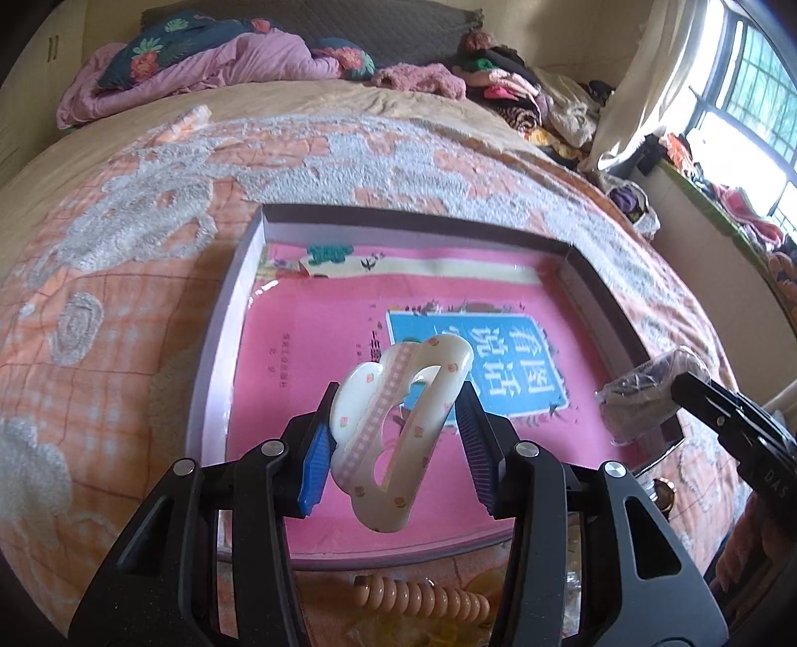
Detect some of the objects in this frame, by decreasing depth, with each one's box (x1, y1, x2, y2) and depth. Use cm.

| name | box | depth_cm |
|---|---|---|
| clothes pile | [453, 29, 614, 170] | 117.9 |
| pink book | [227, 245, 650, 567] | 19.4 |

